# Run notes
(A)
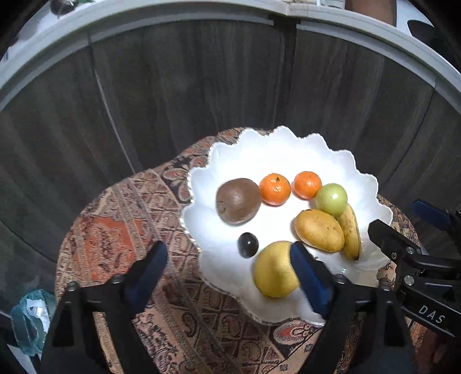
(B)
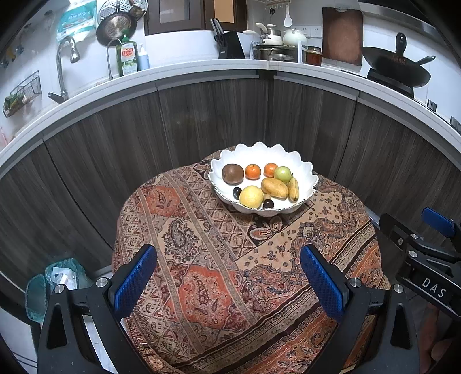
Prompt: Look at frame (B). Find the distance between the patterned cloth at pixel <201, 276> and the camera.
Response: About 307 mm.

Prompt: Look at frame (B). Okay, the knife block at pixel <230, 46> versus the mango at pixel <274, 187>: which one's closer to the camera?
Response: The mango.

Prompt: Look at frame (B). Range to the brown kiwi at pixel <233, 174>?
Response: About 465 mm.

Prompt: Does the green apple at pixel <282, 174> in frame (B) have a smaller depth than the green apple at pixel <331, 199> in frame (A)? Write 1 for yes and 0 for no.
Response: 0

